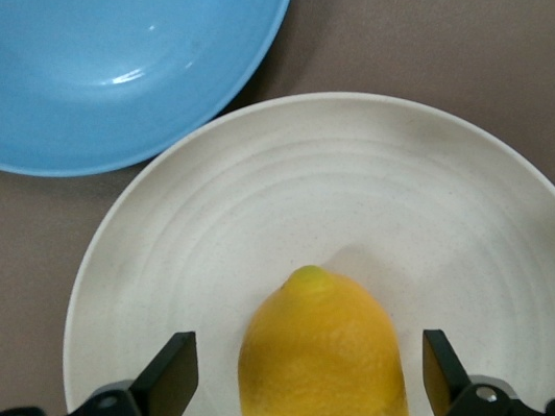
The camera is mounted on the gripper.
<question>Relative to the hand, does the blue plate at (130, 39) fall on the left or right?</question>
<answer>left</answer>
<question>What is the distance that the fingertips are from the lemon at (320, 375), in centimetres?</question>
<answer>3.2</answer>
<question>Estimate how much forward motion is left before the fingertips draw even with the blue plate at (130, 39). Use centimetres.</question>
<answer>2.4</answer>
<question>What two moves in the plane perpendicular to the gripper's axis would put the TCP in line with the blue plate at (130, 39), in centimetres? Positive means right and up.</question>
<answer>[-7.8, 12.4]</answer>
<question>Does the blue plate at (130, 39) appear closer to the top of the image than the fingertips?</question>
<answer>yes</answer>
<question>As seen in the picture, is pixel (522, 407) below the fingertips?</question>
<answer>yes</answer>
